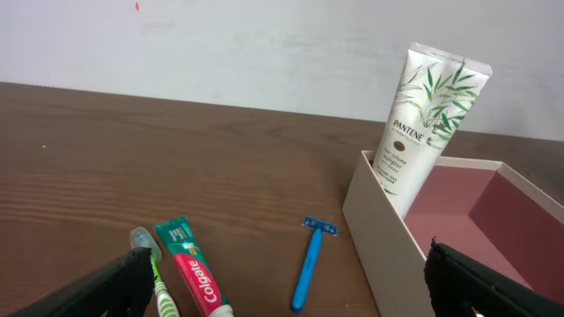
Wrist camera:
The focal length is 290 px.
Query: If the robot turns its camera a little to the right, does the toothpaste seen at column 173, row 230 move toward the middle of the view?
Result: no
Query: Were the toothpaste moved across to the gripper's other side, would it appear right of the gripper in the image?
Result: yes
